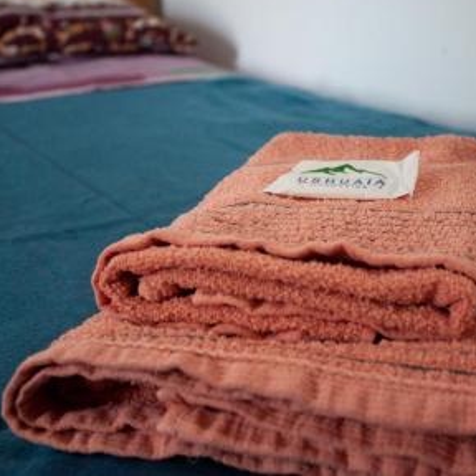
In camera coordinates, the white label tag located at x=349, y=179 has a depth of 0.609 metres.
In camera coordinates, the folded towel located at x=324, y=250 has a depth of 0.503 metres.
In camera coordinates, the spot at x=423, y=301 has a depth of 0.494 metres.
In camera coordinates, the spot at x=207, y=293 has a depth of 0.516 metres.
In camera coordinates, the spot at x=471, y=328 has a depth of 0.492 metres.
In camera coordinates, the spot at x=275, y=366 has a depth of 0.486 metres.
